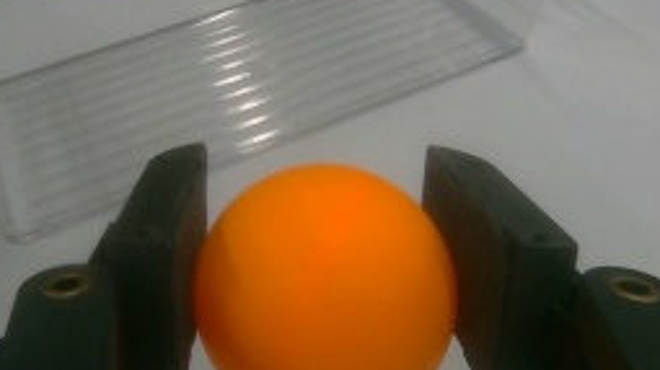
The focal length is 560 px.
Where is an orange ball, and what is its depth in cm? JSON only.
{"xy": [327, 298], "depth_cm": 6.3}
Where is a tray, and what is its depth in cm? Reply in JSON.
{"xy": [216, 14], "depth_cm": 18.6}
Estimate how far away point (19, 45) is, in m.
0.26
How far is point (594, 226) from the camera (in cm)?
20.7
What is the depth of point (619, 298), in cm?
6.1
